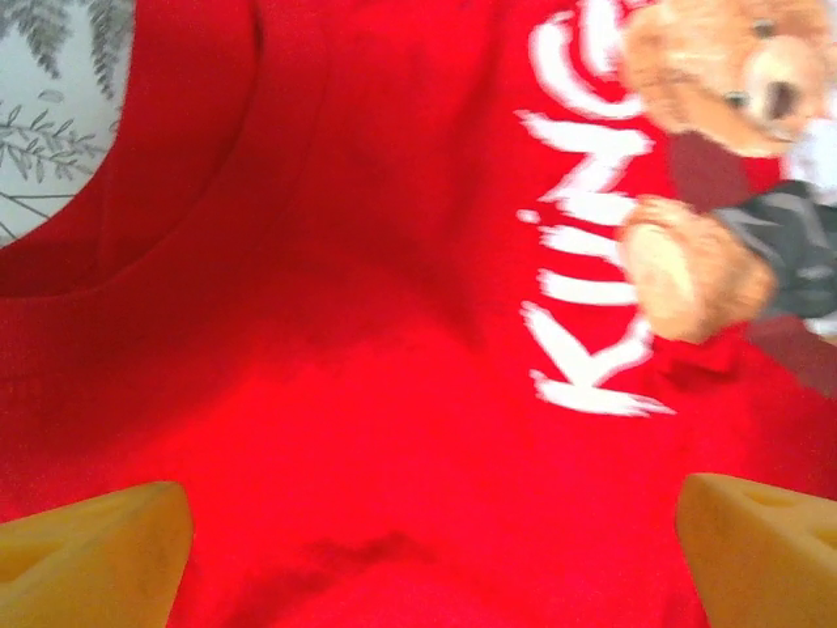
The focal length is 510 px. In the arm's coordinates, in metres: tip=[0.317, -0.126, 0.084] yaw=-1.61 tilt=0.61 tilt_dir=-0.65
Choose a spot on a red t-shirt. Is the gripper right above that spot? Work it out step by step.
Red t-shirt: pixel (321, 306)
Going straight down, the gripper lands at: (350, 436)
Gap right in the image ≈ -0.009 m
Gap up in the image ≈ 0.040 m
Image right, in the arm's axes = (cos(yaw), sin(yaw)) = (cos(-1.61), sin(-1.61)) = (-0.039, -0.999)
Image up, in the arm's axes = (-sin(yaw), cos(yaw)) = (0.999, -0.039)
Move = gap right × image right + gap up × image up = -0.009 × (-0.039, -0.999) + 0.040 × (0.999, -0.039) = (0.040, 0.007) m
Goal = tip + move = (0.317, -0.126) + (0.040, 0.007) = (0.357, -0.119) m
Distance to move = √(0.040² + 0.007²) = 0.041 m
Lined up (within 0.02 m)? 0.041 ≥ 0.02, so no
